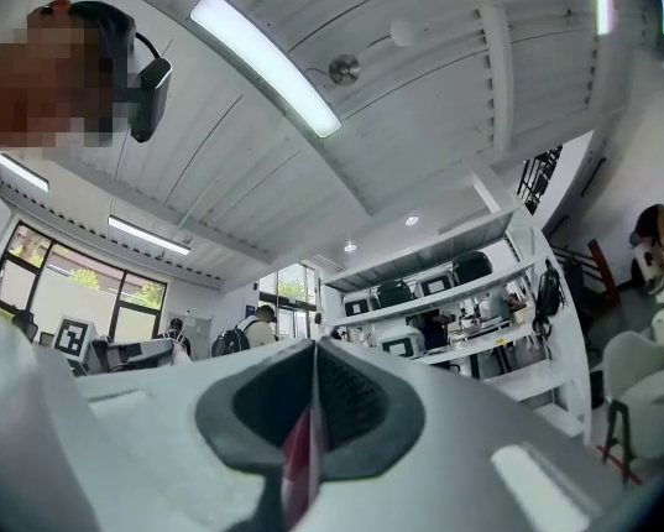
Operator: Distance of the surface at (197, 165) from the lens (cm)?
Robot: 156.2 centimeters
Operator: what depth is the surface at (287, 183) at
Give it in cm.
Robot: 205.5 centimeters
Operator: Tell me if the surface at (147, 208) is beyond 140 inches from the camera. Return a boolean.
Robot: false
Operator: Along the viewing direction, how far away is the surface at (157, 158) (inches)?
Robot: 52.5 inches
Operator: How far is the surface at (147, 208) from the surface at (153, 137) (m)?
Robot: 1.039 meters
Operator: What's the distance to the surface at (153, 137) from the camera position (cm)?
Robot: 112.0 centimeters
